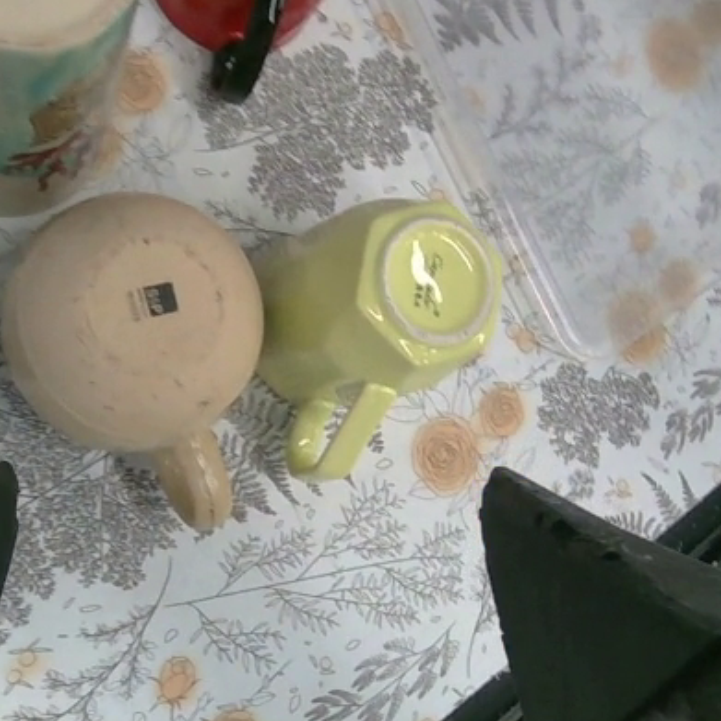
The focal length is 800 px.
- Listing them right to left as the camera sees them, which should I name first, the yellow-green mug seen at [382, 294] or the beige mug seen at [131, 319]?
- the yellow-green mug
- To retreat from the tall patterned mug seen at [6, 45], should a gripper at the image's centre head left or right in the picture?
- right
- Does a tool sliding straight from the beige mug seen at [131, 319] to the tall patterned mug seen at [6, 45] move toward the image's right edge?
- no
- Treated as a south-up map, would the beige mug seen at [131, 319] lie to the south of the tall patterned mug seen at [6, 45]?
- no
